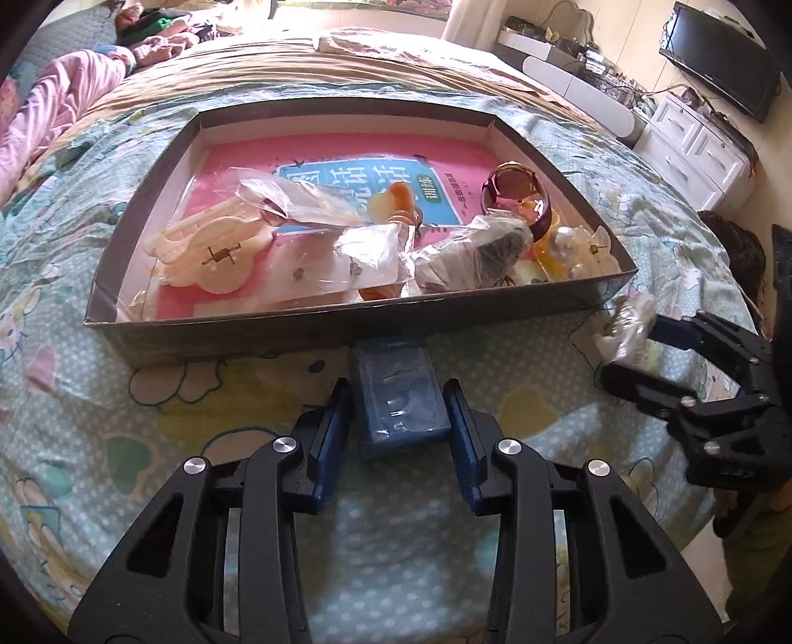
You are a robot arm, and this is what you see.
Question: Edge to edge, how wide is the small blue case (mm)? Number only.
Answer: 30

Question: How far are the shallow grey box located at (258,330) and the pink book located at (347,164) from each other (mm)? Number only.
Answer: 163

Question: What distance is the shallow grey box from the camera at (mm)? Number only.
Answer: 101

